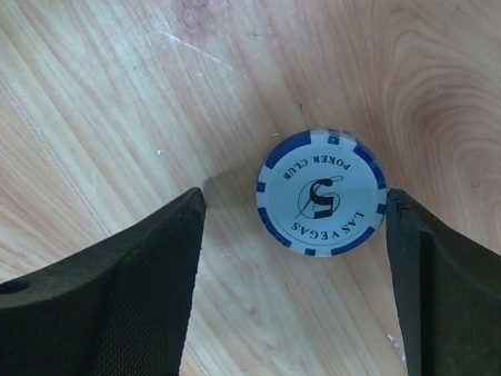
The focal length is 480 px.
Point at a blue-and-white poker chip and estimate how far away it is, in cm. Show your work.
Position in the image: (321, 179)
Edge pixels: (321, 130), (321, 256)
Span in pixels = 256 - 130 = 126 px
True span ≈ 4.0 cm
Depth = focal length × true span / span in pixels = 480 × 4.0 / 126 = 15.2 cm
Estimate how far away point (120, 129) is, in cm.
14.8
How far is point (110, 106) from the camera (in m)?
0.146
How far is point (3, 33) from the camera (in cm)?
14.1
